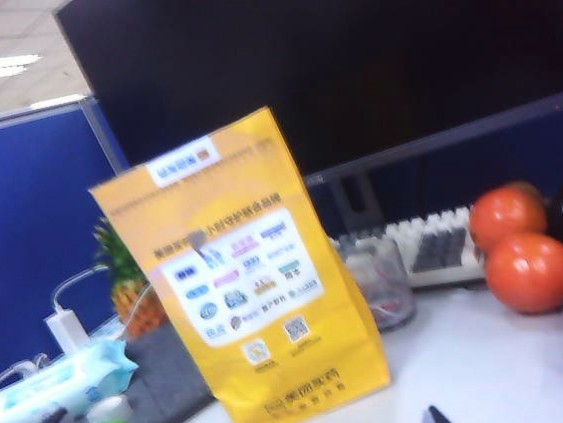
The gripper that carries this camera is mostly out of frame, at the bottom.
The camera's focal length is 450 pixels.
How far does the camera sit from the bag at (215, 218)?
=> Roughly 0.368 m.
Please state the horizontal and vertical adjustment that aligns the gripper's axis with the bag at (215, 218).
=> 0.057 m to the left, then 0.097 m down.
